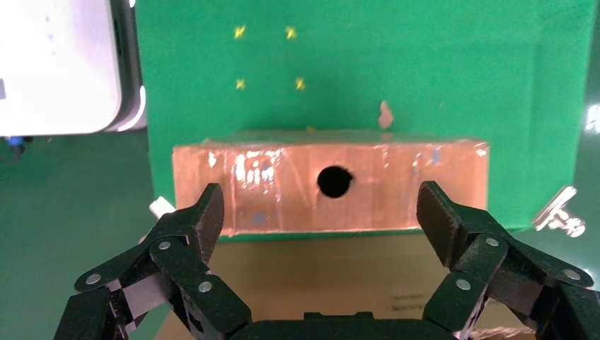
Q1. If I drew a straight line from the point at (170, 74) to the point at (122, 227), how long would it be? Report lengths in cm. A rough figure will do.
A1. 21 cm

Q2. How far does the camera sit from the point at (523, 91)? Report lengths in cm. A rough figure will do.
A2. 38 cm

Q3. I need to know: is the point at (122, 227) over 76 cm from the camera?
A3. no

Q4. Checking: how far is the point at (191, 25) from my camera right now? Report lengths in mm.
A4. 362 mm

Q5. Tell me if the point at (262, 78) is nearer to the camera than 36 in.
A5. yes

